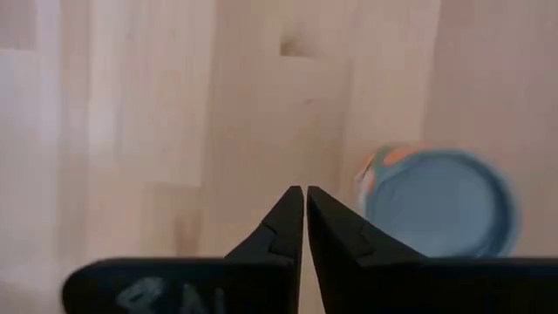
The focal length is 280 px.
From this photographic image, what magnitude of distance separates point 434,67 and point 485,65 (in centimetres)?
2.8

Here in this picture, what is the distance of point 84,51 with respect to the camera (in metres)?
0.206

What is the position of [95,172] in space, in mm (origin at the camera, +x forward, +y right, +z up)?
(214, -140, -12)

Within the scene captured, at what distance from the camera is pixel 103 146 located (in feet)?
0.692

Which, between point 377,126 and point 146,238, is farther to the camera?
point 146,238

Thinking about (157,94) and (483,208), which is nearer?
(483,208)

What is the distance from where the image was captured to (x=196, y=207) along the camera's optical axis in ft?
0.670

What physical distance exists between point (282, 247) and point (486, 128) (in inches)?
6.72

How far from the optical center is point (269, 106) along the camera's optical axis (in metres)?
0.189

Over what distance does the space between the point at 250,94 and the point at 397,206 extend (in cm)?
11.5

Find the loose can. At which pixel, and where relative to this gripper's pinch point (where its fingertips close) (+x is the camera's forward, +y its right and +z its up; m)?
[439, 201], offset (0.020, 0.064, -0.002)

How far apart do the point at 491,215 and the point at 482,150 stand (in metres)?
0.065

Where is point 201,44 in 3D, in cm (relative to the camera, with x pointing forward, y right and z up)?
(19.2, -5.2, 7.7)

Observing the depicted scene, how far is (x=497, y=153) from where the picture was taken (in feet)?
0.560

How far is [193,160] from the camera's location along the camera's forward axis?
0.660ft

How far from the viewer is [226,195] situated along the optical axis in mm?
200

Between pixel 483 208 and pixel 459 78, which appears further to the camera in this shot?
pixel 459 78

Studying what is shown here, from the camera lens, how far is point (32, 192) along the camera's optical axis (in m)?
0.224
